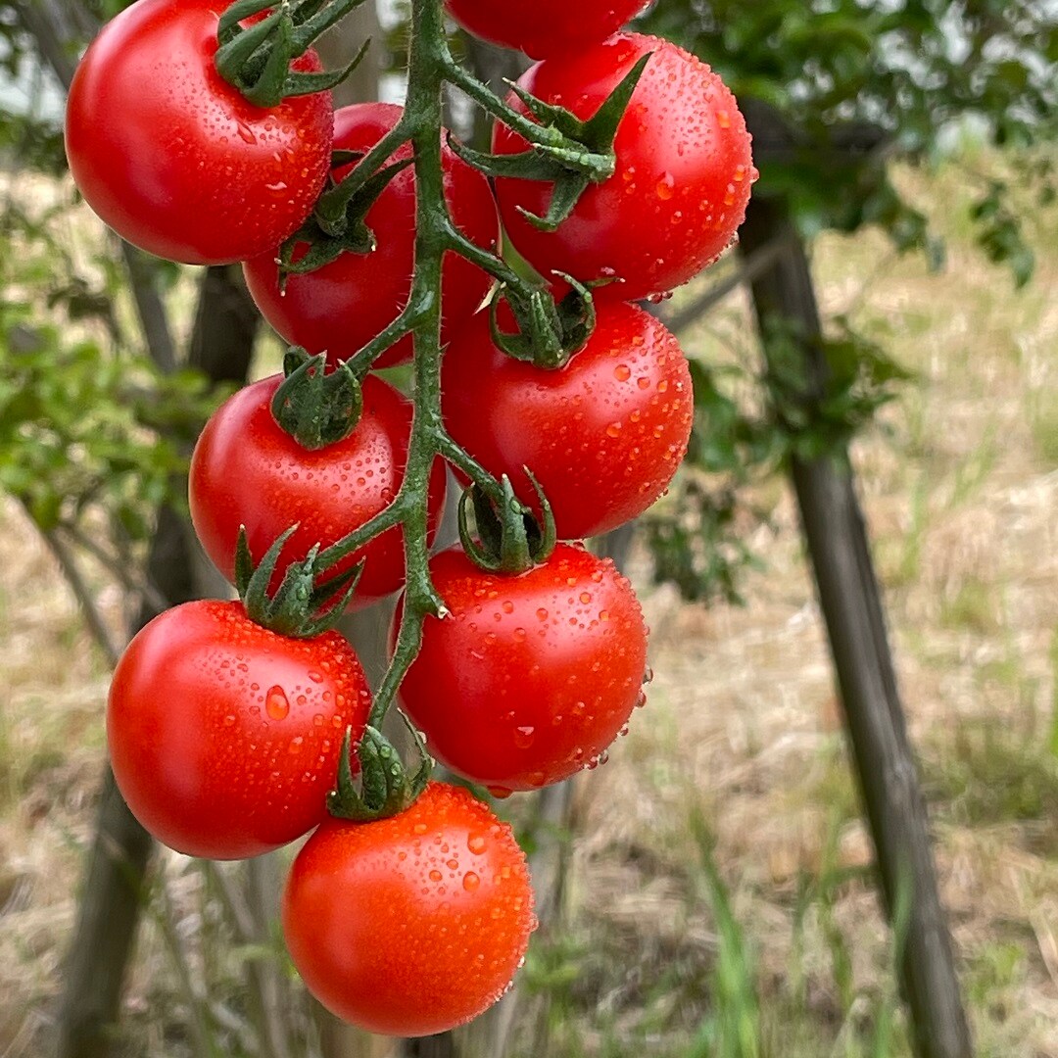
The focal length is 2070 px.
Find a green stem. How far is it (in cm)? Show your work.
Location: (501, 106)
Opposite edges: (444, 61), (560, 146)
Size in the image = √((560 - 444)² + (146 - 61)²) = 144 px
Real size ≈ 1.6 cm
Depth = focal length · real size / size in the image = 2070 · 1.6 / 144 = 23.0 cm
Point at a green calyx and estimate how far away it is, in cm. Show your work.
Location: (563, 155)
Opposite edges: (491, 175), (651, 53)
Size in the image = √((651 - 491)² + (175 - 53)²) = 201 px
Real size ≈ 2.3 cm
Depth = focal length · real size / size in the image = 2070 · 2.3 / 201 = 23.7 cm
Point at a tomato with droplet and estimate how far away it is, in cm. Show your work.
Location: (229, 729)
Opposite edges: (121, 793), (355, 655)
Size in the image = √((355 - 121)² + (793 - 655)²) = 272 px
Real size ≈ 3.2 cm
Depth = focal length · real size / size in the image = 2070 · 3.2 / 272 = 24.4 cm
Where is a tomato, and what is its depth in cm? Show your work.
Location: (649, 175)
Opposite edges: (605, 296), (671, 44)
Size in the image = √((671 - 605)² + (296 - 44)²) = 260 px
Real size ≈ 3.1 cm
Depth = focal length · real size / size in the image = 2070 · 3.1 / 260 = 24.7 cm
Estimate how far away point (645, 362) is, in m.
0.253
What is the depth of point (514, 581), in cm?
24.9
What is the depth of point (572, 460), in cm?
24.9
